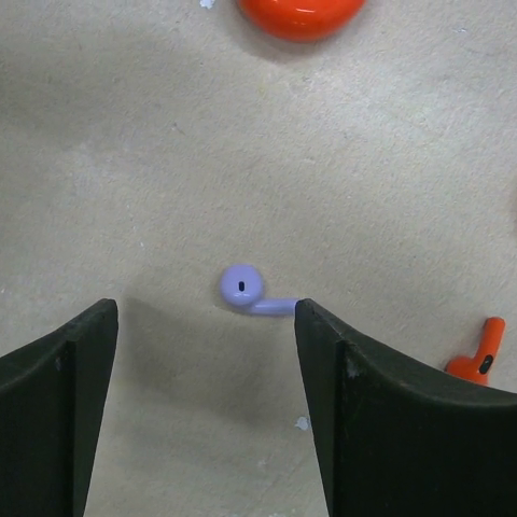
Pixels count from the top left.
Suppose someone rolled the lilac earbud located at (241,288) directly at the red-orange earbud located at (472,368). Would it head toward the left or right of the photo?
(A) right (B) left
Answer:
A
From the camera's view, can you rule out the lilac earbud located at (241,288) being to the right of the red-orange earbud located at (472,368)?
(A) no (B) yes
Answer:
B
